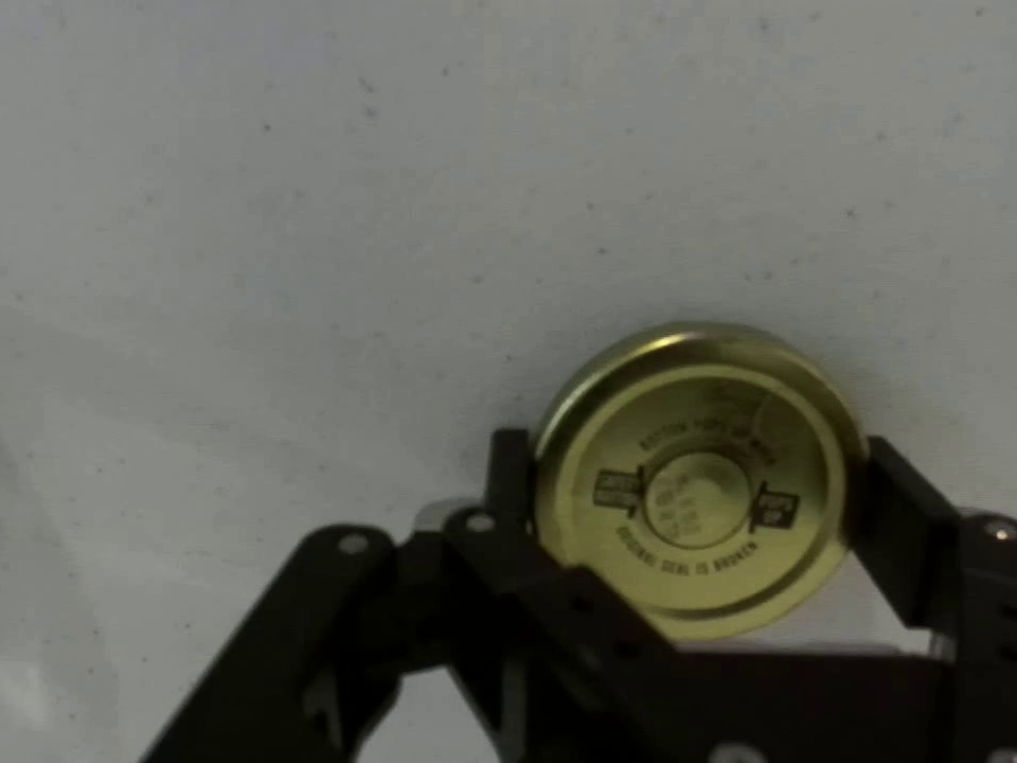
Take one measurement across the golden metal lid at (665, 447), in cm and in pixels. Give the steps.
True span: about 6.3 cm
Edges: (573, 381), (836, 569)
Apparent span = sqrt((836 - 573)^2 + (569 - 381)^2) = 323 px
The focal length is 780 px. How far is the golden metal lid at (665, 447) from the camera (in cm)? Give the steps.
Depth = focal length * true span / apparent span = 780 * 6.3 / 323 = 15.2 cm
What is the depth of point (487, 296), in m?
0.157
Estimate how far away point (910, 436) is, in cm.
17.2
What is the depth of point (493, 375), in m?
0.163
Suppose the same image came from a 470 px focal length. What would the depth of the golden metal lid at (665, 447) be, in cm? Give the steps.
Depth = focal length * true span / apparent span = 470 * 6.3 / 323 = 9.2 cm
